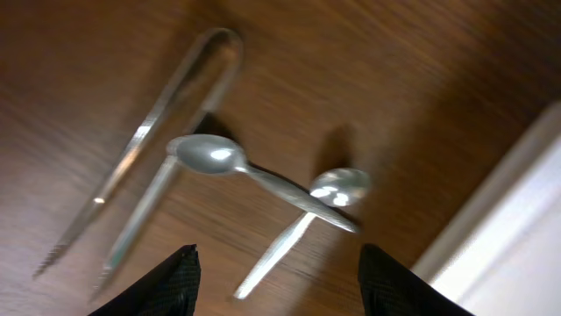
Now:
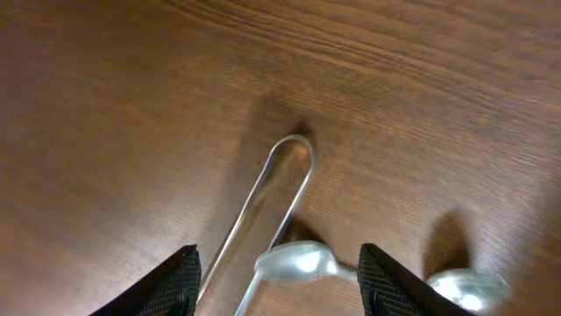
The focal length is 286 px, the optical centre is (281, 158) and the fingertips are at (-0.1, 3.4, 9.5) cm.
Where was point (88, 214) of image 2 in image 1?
out of view
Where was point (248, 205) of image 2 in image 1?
[170, 100]
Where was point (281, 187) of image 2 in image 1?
[204, 85]
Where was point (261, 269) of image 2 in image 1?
[175, 155]
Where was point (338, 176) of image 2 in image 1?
[256, 82]
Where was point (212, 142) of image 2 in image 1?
[145, 31]
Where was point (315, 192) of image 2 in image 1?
[234, 95]
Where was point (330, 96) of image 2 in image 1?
[262, 7]
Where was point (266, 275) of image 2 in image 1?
[179, 162]
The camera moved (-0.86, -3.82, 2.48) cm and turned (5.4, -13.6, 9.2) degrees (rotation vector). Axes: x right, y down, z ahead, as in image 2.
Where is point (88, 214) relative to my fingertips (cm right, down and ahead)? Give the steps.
In image 1: out of view, so can't triangulate
Depth ≈ 19.2 cm
Right of the camera ≈ -13.2 cm
Down from the camera ≈ 3.8 cm
Offset = (right, down, depth) - fingertips = (-13.2, 3.8, 19.2) - (-0.1, 3.4, 9.5) = (-13.1, 0.4, 9.7) cm
Would closing now pinch that exact spot? no
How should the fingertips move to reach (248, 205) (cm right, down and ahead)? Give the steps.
In image 1: (170, 100)
Lens distortion: small
Corrected for the turn = (170, 100) rotated by (-5.4, 13.6, -9.2) degrees = (238, 142)
Parallax in y = 142 - 205 = -63 px
Pixels from centre = 142 - 158 = -16 px
Depth = (focal length · move down - pixels from centre · move ahead) / parallax = (286 · (-3.82) - (-16) · 2.48) / (-63) = (-1092.52 - (-39.68)) / (-63) = -1052.84 / (-63) = 16.7 cm
Right of the camera = (x - centre x) · depth / focal length = (248 - 281) · 16.7 / 286 = -1.9 cm
Down from the camera = (y - centre y) · depth / focal length = (205 - 158) · 16.7 / 286 = 2.7 cm
Offset = (right, down, depth) - fingertips = (-1.9, 2.7, 16.7) - (-0.1, 3.4, 9.5) = (-1.8, -0.7, 7.2) cm
Would closing now pinch that exact spot? no
